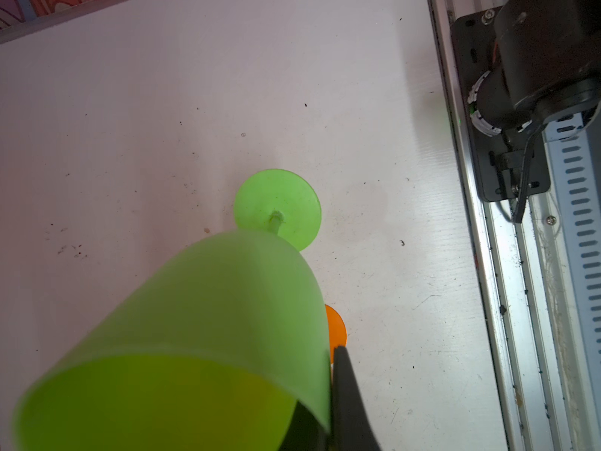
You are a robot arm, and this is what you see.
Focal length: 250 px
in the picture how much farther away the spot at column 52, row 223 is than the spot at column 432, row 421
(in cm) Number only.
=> 11
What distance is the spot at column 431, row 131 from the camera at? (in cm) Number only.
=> 29
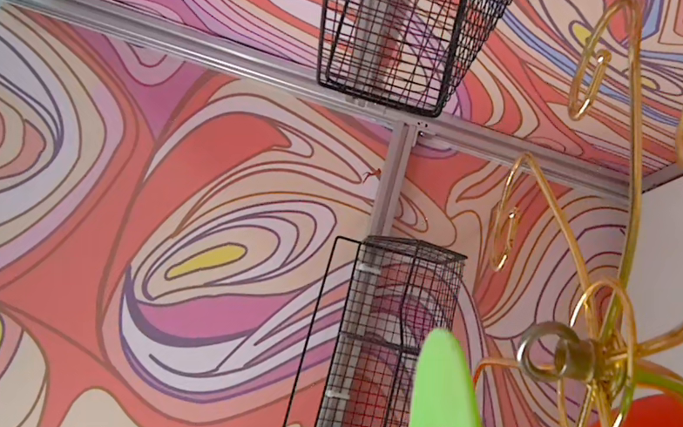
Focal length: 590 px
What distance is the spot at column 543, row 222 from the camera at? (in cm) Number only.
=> 87
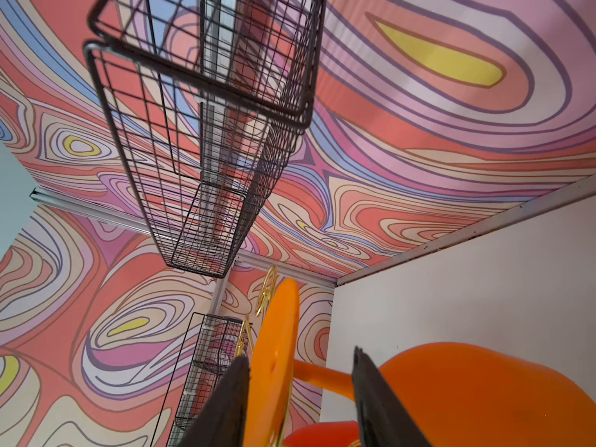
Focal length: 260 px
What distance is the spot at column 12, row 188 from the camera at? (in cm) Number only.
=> 73
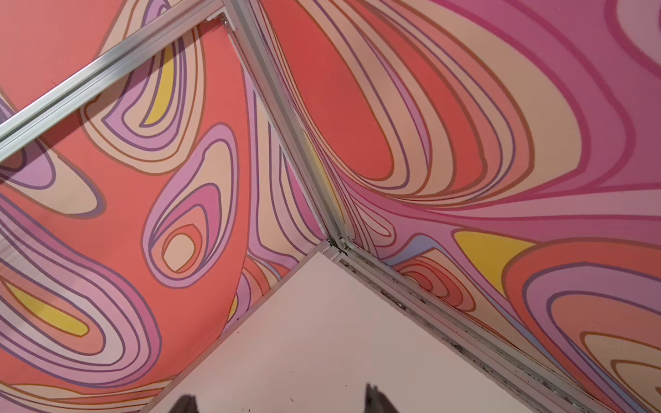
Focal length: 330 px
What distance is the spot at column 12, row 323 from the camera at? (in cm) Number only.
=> 41
